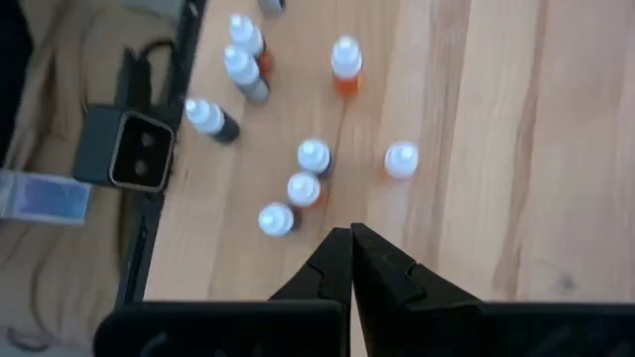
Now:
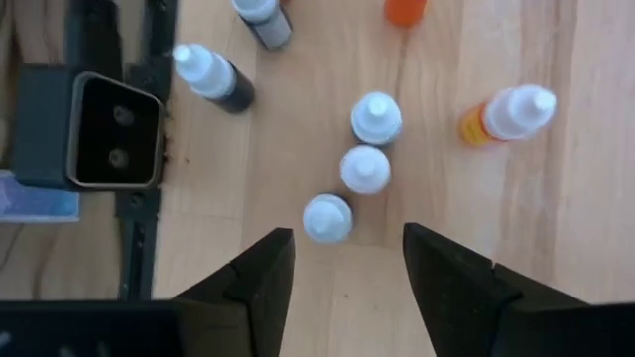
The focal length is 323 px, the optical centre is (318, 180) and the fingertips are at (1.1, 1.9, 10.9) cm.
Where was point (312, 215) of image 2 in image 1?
[264, 217]
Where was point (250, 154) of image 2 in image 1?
[232, 173]
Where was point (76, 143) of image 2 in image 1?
[117, 155]
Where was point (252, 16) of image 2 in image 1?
[241, 82]
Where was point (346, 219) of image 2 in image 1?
[288, 221]
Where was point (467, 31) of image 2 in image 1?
[388, 103]
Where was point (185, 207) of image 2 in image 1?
[181, 208]
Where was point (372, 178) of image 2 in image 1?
[306, 194]
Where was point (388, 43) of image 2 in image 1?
[334, 105]
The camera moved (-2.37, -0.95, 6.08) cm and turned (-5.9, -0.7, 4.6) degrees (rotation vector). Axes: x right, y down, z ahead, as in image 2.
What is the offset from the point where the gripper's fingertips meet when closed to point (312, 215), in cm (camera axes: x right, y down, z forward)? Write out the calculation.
Match in image 1: (264, 217)
Lens distortion: small
With the camera's turn undone = (264, 217) rotated by (5.9, 0.7, -4.6) degrees = (270, 188)
Parallax in x = 270 - 312 = -42 px
Pixels from centre = 270 - 318 = -48 px
Depth = (focal length * move right - pixels from centre * move ahead) / parallax = (323 * (-2.37) - (-48) * 6.08) / (-42) = (-765.51 - (-291.84)) / (-42) = -473.67 / (-42) = 11.3 cm
Right of the camera = (x - centre x) * depth / focal length = (312 - 318) * 11.3 / 323 = -0.2 cm
Down from the camera = (y - centre y) * depth / focal length = (215 - 180) * 11.3 / 323 = 1.2 cm
From the fingertips = (right, down, depth) - fingertips = (-0.2, 1.2, 11.3) - (1.1, 1.9, 10.9) = (-1.3, -0.7, 0.4) cm
Between the fingers? maybe
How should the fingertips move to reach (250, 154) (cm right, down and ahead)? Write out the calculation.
Match in image 1: (232, 173)
Lens distortion: small
With the camera's turn undone = (232, 173) rotated by (5.9, 0.7, -4.6) degrees = (234, 146)
Parallax in x = 234 - 250 = -16 px
Pixels from centre = 234 - 318 = -84 px
Depth = (focal length * move right - pixels from centre * move ahead) / parallax = (323 * (-2.37) - (-84) * 6.08) / (-16) = (-765.51 - (-510.72)) / (-16) = -254.79 / (-16) = 15.9 cm
Right of the camera = (x - centre x) * depth / focal length = (250 - 318) * 15.9 / 323 = -3.3 cm
Down from the camera = (y - centre y) * depth / focal length = (154 - 180) * 15.9 / 323 = -1.3 cm
From the fingertips = (right, down, depth) - fingertips = (-3.3, -1.3, 15.9) - (1.1, 1.9, 10.9) = (-4.4, -3.2, 5.0) cm
Between the fingers? no
